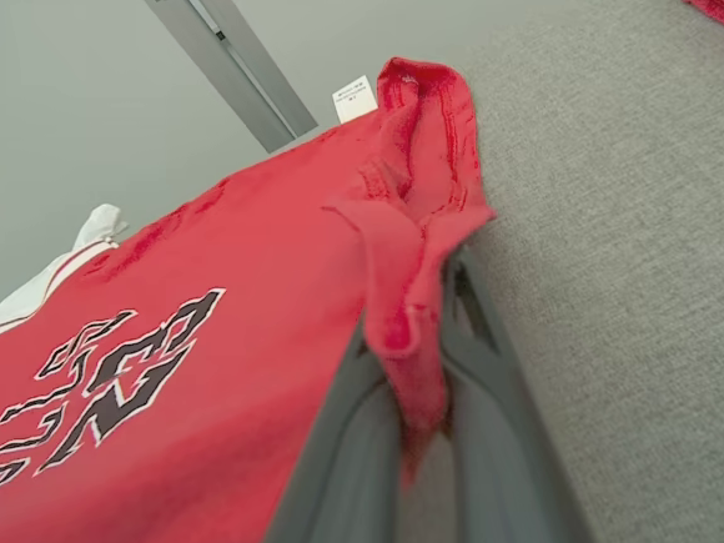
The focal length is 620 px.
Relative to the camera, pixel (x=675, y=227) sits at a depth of 0.20 m.
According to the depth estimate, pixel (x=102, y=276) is 0.41 m from the camera.
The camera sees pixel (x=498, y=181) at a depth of 0.26 m.
